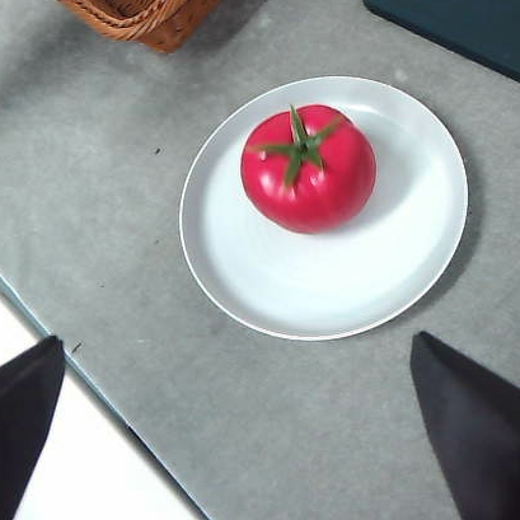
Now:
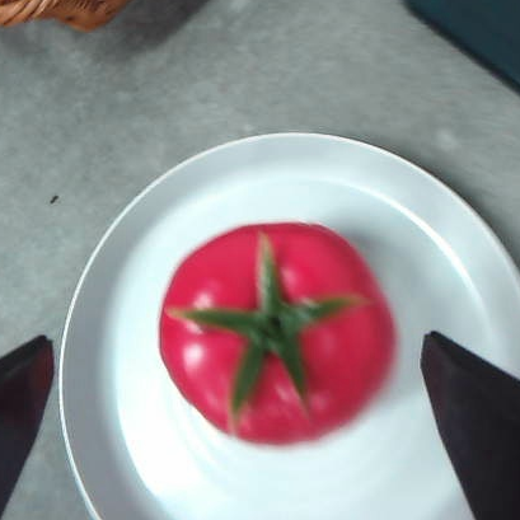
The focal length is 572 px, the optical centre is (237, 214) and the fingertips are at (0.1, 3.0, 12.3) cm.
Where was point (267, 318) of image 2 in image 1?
[300, 144]
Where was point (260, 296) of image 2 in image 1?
[297, 133]
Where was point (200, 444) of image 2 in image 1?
[268, 258]
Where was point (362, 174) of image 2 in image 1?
[352, 96]
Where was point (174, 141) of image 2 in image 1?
[233, 105]
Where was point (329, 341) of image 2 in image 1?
[334, 148]
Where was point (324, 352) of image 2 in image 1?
[332, 154]
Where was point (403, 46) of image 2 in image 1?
[369, 30]
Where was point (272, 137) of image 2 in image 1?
[296, 84]
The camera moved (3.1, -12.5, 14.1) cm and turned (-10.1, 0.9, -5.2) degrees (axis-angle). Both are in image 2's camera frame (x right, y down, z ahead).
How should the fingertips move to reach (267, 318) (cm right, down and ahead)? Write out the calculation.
In image 1: (300, 144)
Lens distortion: small
Without the rotation = (300, 144) rotated by (10.1, -0.9, 5.2) degrees = (304, 45)
Disparity in y = 45 - 318 = -273 px
Pixels from centre = 45 - 214 = -169 px
Depth = (focal length × move down - pixels from centre × move ahead) / disparity = (572 × (-12.5) - (-169) × 14.1) / (-273) = (-7150 - (-2382.9)) / (-273) = -4767.1 / (-273) = 17.5 cm
Right of the camera = (x - centre x) × depth / focal length = (267 - 237) × 17.5 / 572 = 0.9 cm
Down from the camera = (y - centre y) × depth / focal length = (318 - 214) × 17.5 / 572 = 3.2 cm
From the fingertips = (right, down, depth) - fingertips = (0.9, 3.2, 17.5) - (0.1, 3.0, 12.3) = (0.8, 0.2, 5.2) cm
Between the fingers? no
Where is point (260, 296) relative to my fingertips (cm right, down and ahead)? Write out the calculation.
In image 1: (297, 133)
Lens distortion: small
Without the rotation = (297, 133) rotated by (10.1, -0.9, 5.2) degrees = (302, 32)
Disparity in y = 32 - 296 = -264 px
Pixels from centre = 32 - 214 = -182 px
Depth = (focal length × move down - pixels from centre × move ahead) / disparity = (572 × (-12.5) - (-182) × 14.1) / (-264) = (-7150 - (-2566.2)) / (-264) = -4583.8 / (-264) = 17.4 cm
Right of the camera = (x - centre x) × depth / focal length = (260 - 237) × 17.4 / 572 = 0.7 cm
Down from the camera = (y - centre y) × depth / focal length = (296 - 214) × 17.4 / 572 = 2.5 cm
From the fingertips = (right, down, depth) - fingertips = (0.7, 2.5, 17.4) - (0.1, 3.0, 12.3) = (0.6, -0.5, 5.1) cm
Between the fingers? no
